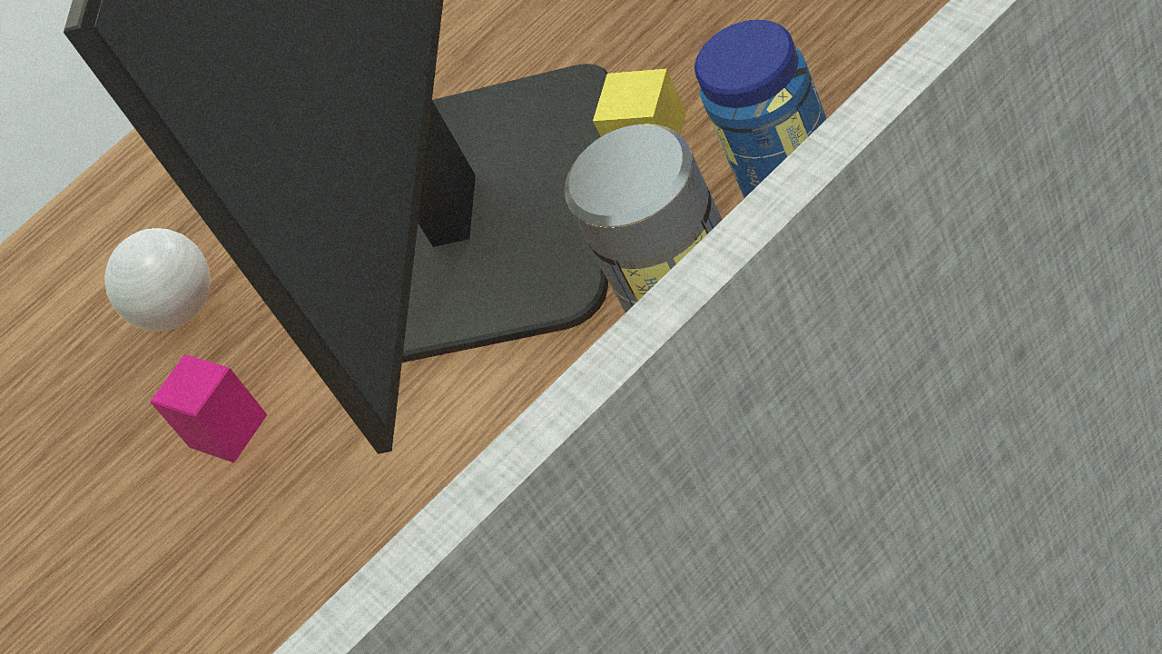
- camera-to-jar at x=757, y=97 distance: 1.11m
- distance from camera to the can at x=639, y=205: 1.08m
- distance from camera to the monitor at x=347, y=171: 1.06m
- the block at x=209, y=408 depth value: 1.19m
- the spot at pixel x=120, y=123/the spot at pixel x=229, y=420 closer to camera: The spot at pixel x=229, y=420
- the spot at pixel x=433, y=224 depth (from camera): 1.25m
